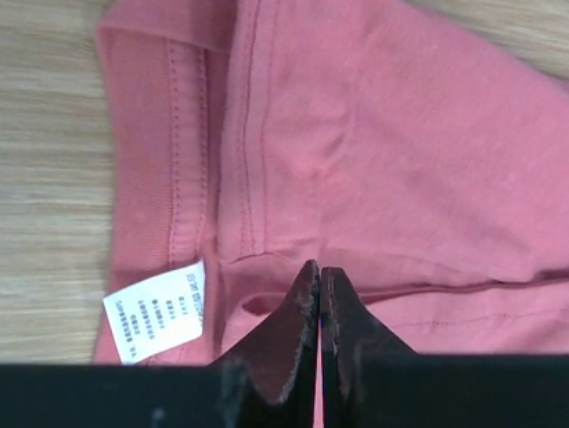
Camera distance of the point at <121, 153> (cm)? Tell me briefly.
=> That's 17.1cm.
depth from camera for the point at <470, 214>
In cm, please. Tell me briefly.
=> 20.8cm from the camera.
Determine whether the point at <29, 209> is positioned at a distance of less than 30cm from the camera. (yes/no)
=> yes
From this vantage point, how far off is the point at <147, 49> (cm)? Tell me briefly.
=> Depth: 16.1cm.
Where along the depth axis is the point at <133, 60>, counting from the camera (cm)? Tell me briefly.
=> Close to 16.2cm.
